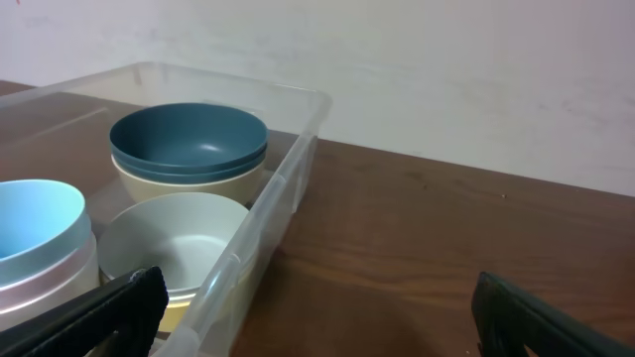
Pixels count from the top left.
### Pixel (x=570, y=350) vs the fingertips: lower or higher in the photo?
lower

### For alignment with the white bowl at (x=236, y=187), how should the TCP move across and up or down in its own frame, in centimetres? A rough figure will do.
8 cm to the left; 7 cm down

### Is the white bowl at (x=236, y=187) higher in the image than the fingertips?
yes

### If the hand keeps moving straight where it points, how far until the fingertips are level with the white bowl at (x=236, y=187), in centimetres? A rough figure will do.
22 cm

